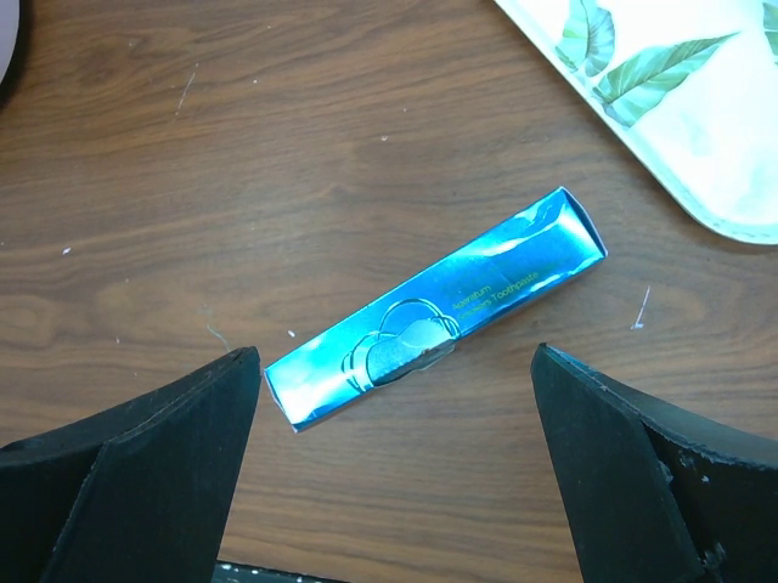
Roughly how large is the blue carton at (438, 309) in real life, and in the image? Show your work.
True size ≈ 18.6 cm
Edge pixels: (281, 407), (588, 218)
Apparent size = sqrt((588 - 281)^2 + (407 - 218)^2) = 361 px
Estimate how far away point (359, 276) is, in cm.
30.3
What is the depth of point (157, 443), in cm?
9.0
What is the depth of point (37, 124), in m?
0.39
